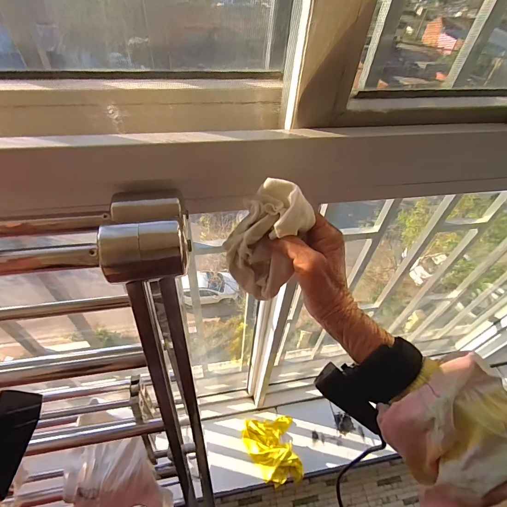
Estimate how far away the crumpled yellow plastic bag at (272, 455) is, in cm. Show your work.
Endpoints: (264, 419), (279, 486)
True span ≈ 21.7 cm
Span in pixels = sqrt((279 - 264)^2 + (486 - 419)^2) = 69 px
Focal length ≈ 310 px
Distance = focal length * true span / span in pixels = 310 * 21.7 / 69 = 97.5 cm
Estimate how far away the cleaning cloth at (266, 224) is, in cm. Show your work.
Endpoints: (300, 189), (239, 286)
True span ≈ 11.2 cm
Span in pixels = sqrt((300 - 239)^2 + (286 - 189)^2) = 115 px
Distance = focal length * true span / span in pixels = 310 * 11.2 / 115 = 30.2 cm
